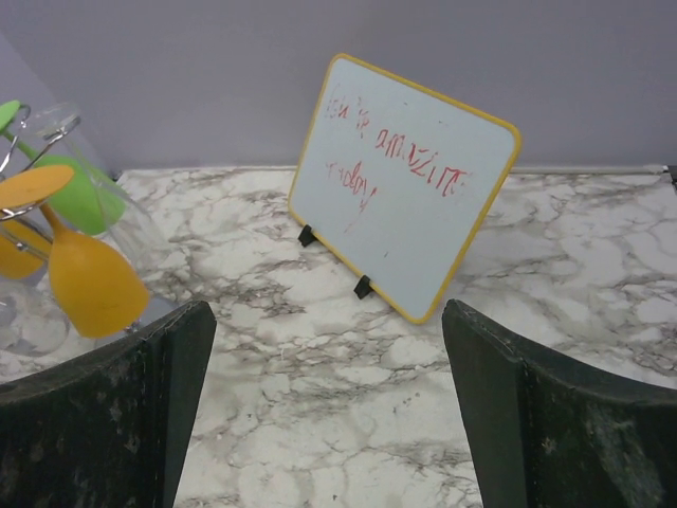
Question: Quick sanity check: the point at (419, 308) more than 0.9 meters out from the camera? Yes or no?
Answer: No.

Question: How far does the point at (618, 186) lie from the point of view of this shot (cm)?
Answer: The camera is 69.0 centimeters from the point at (618, 186).

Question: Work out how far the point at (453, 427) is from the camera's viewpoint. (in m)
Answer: 0.501 meters from the camera.

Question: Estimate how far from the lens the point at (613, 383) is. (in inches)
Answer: 2.9 inches.

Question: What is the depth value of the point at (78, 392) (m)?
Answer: It's 0.074 meters away.

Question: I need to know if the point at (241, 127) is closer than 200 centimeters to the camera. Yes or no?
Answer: Yes.

